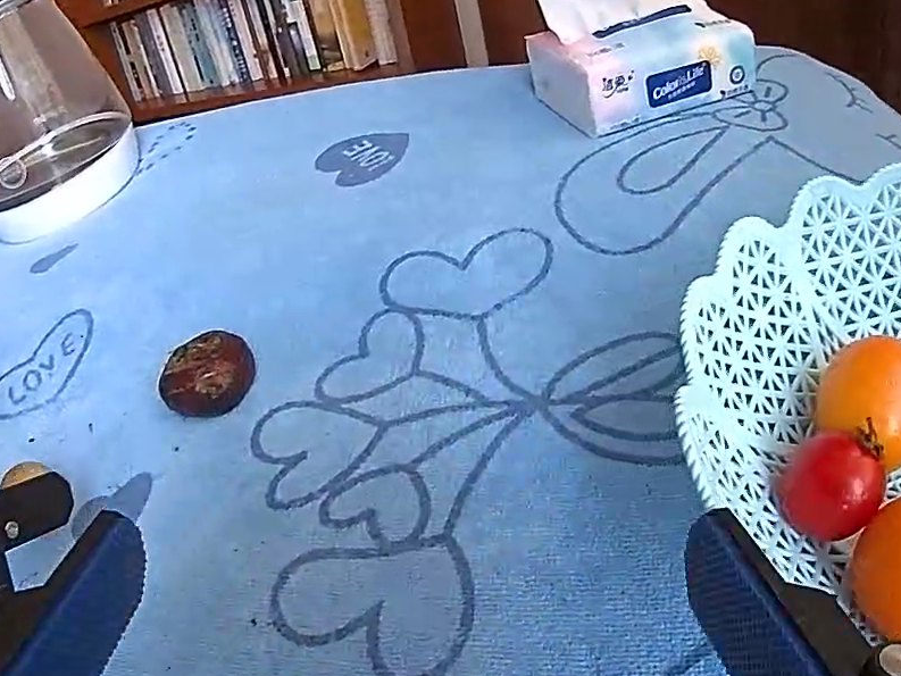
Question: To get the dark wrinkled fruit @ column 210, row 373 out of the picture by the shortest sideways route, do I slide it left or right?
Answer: Left

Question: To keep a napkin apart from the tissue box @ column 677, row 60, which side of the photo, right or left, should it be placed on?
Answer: Left

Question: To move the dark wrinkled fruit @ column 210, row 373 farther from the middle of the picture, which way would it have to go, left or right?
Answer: Left

